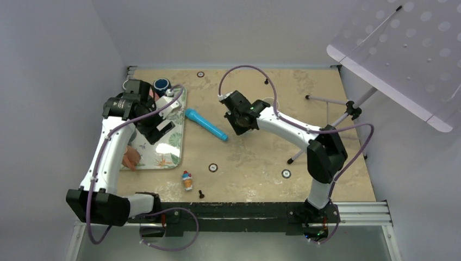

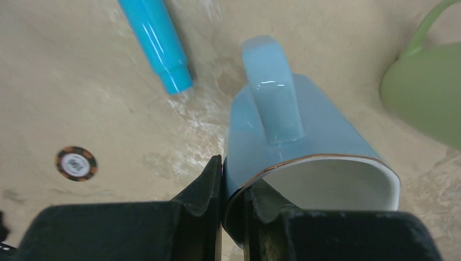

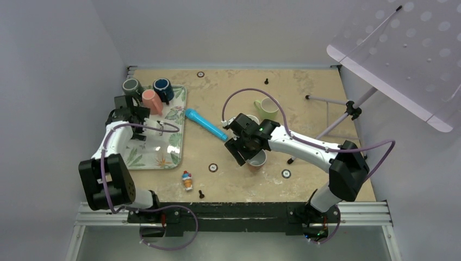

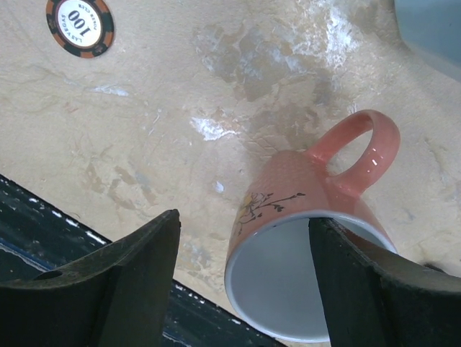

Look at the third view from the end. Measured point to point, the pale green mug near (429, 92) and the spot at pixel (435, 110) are 14 mm apart.
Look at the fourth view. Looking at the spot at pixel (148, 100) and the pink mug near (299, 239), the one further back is the spot at pixel (148, 100).
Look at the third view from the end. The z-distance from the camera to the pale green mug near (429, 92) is 174 mm.
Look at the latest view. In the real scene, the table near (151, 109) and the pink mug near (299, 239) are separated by 132 mm, point to point.
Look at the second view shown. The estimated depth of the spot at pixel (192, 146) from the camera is 248 mm.
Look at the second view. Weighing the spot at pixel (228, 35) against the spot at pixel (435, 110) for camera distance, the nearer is the spot at pixel (435, 110).
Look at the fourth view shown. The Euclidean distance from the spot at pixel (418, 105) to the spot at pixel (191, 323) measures 282 mm.
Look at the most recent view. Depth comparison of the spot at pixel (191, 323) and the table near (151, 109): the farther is the spot at pixel (191, 323).
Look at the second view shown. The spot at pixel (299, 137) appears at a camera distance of 104 mm.
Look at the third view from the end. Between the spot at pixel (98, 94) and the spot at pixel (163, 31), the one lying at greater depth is the spot at pixel (98, 94).
